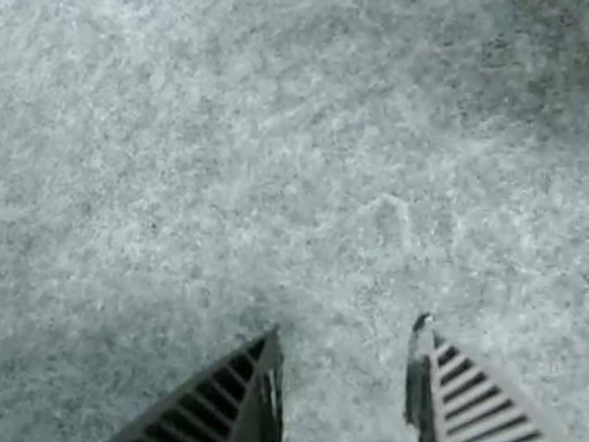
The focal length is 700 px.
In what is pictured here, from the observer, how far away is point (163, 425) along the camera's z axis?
10.5 cm

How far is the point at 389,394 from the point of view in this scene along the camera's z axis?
166 millimetres

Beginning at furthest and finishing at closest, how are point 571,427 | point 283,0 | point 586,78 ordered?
point 283,0 → point 586,78 → point 571,427

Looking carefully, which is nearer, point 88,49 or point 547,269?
point 547,269

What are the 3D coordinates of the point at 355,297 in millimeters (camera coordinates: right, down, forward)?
(15, 19, 174)

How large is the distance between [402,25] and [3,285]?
12.9cm

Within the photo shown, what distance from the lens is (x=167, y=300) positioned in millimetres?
184

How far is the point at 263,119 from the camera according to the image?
19.2 centimetres

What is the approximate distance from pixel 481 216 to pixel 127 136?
9.9 cm

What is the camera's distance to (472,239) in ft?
0.562

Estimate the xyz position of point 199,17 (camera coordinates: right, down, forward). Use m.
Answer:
(-0.027, -0.058, 0.205)

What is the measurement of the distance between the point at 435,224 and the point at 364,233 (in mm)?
18

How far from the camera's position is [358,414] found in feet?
0.544

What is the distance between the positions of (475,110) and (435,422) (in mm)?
103

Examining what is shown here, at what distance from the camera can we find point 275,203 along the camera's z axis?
0.185 m

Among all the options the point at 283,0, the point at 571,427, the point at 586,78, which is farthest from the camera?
the point at 283,0

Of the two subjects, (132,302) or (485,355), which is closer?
(485,355)

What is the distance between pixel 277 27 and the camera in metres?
0.199

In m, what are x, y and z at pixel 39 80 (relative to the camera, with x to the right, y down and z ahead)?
(-0.074, -0.041, 0.211)

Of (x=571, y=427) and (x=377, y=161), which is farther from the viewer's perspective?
(x=377, y=161)

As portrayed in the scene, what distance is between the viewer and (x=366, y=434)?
0.164m

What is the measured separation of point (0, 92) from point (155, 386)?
0.100 m
